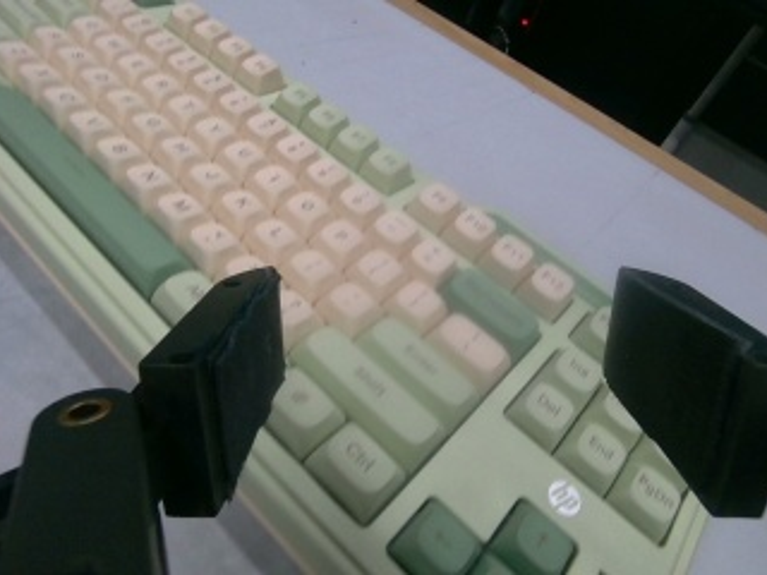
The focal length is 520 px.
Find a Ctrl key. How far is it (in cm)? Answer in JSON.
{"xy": [353, 468], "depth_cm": 13.5}
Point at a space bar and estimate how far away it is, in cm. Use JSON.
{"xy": [128, 238], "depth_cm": 16.6}
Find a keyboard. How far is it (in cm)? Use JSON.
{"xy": [171, 168], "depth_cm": 19.7}
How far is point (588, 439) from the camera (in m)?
0.160
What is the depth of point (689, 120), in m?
1.460
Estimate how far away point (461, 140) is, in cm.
33.7
